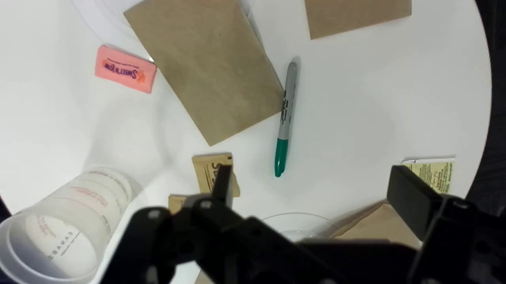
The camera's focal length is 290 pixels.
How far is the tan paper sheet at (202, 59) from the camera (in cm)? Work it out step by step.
Actual size ≈ 10.7 cm
Endpoints: (166, 79), (256, 32)
Size in pixels = √((256 - 166)² + (79 - 32)²) = 102 px
Depth = focal length · actual size / size in pixels = 290 · 10.7 / 102 = 30.4 cm
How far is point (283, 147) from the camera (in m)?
0.337
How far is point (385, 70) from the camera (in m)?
0.316
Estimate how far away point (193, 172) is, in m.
0.357
